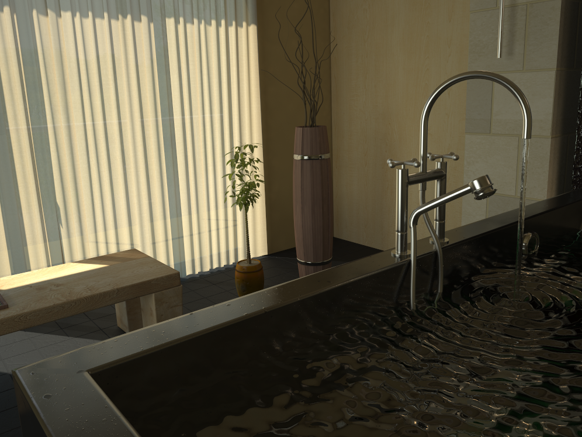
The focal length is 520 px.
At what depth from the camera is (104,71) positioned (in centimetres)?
287

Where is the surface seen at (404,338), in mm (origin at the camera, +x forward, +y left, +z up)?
(1140, -248, -262)

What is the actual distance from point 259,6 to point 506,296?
2.79 m

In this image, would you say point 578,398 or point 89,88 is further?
point 89,88

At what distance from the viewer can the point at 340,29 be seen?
3810 millimetres

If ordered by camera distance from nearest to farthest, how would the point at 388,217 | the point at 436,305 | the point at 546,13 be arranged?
the point at 436,305 < the point at 546,13 < the point at 388,217

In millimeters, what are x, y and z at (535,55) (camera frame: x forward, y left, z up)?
(2439, -1154, 767)

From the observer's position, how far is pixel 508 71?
8.37 feet

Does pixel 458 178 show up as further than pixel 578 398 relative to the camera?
Yes

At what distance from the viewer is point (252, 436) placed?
0.84 metres

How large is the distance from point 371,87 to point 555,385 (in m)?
2.99

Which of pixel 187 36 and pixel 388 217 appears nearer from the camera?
pixel 187 36

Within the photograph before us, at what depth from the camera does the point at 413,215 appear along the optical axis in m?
1.31

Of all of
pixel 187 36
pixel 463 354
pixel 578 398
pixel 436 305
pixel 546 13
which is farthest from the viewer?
pixel 187 36

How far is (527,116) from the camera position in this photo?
4.00 ft

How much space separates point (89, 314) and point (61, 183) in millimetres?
743

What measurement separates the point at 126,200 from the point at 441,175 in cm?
219

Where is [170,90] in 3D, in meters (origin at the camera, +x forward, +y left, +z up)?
(3.13, 0.73, 0.77)

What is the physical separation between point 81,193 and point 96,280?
2.65 ft

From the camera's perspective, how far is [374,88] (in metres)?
3.66

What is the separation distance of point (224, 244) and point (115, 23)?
5.06 ft

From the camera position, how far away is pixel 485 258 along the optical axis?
155 cm

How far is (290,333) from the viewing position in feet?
3.60
